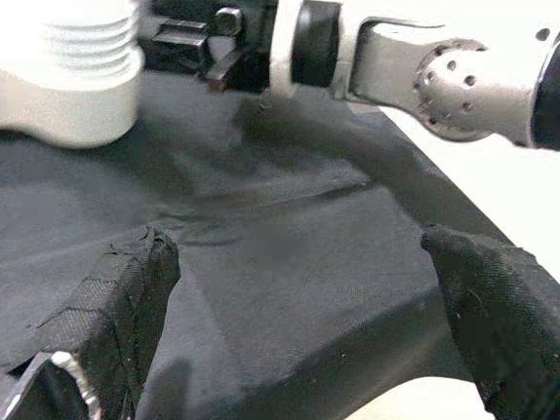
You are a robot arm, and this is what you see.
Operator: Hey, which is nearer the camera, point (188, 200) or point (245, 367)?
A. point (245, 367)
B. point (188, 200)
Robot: A. point (245, 367)
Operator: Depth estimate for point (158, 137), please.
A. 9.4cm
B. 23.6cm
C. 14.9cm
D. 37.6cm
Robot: B. 23.6cm
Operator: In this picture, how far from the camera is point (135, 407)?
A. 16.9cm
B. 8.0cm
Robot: B. 8.0cm
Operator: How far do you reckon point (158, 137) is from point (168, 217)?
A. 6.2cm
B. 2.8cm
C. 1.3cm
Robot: A. 6.2cm
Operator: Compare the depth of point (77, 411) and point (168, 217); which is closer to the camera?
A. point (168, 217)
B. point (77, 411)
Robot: B. point (77, 411)
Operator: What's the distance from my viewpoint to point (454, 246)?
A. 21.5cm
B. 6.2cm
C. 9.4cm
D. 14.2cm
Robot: C. 9.4cm
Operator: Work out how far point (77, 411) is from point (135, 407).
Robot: 2.0cm
